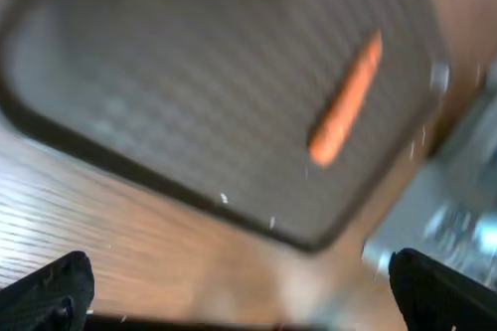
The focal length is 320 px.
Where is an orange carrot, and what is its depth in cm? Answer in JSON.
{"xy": [346, 100], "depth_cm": 33.0}
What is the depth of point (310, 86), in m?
0.307
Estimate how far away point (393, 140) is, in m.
0.420
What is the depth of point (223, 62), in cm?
25.1
